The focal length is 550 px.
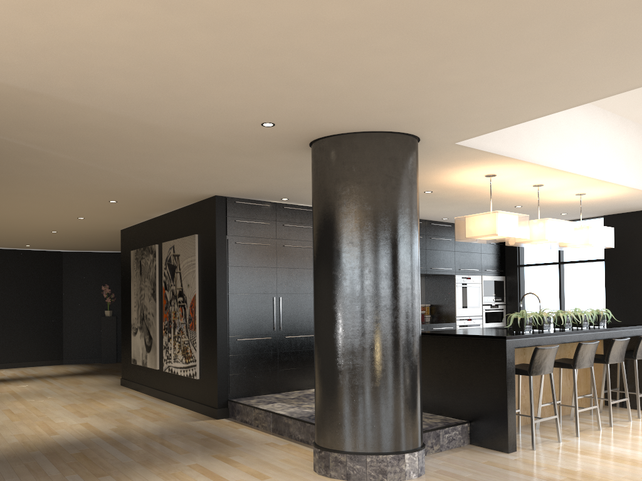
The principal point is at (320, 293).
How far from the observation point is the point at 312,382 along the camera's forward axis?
298 inches

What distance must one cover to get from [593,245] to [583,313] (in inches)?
35.4

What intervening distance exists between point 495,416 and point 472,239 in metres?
1.99

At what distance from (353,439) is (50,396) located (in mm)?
6170

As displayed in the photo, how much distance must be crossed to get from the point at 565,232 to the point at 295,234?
10.9 ft

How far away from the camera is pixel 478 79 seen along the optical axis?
3.35 meters

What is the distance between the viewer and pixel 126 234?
373 inches

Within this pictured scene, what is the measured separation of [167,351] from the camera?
7910 mm

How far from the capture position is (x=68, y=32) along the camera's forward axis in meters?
2.71

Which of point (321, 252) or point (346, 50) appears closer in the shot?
point (346, 50)

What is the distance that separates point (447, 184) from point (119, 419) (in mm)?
4824

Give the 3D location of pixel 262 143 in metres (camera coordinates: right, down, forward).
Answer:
(-0.49, -1.25, 4.61)

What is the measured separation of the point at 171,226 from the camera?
7888mm

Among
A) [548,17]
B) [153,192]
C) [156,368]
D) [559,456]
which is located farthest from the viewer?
[156,368]

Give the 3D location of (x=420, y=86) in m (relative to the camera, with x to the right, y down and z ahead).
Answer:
(0.62, -1.29, 3.44)

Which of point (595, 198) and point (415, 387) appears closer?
point (415, 387)

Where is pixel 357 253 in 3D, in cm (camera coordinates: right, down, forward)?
(28, -31, 434)

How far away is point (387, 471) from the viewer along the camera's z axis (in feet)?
14.1

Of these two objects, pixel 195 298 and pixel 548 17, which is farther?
pixel 195 298

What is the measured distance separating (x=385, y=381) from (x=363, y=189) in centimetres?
151

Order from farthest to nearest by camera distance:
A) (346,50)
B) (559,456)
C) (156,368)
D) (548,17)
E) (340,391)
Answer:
(156,368)
(559,456)
(340,391)
(346,50)
(548,17)

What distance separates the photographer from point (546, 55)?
3032 millimetres

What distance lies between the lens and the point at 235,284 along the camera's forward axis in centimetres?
688
